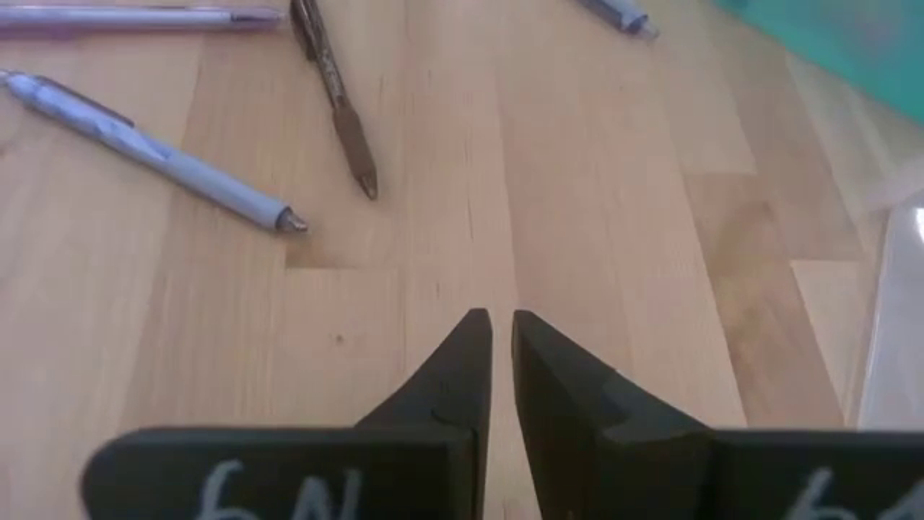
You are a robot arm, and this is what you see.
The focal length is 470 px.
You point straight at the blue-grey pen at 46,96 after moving 178 mm left and 51 mm up.
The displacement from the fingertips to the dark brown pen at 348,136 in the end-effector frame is 62 mm left, 33 mm up and 122 mm forward.
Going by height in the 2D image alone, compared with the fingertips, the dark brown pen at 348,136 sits higher.
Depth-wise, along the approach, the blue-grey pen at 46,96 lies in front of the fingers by 102 mm.
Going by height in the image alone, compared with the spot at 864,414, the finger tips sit higher.
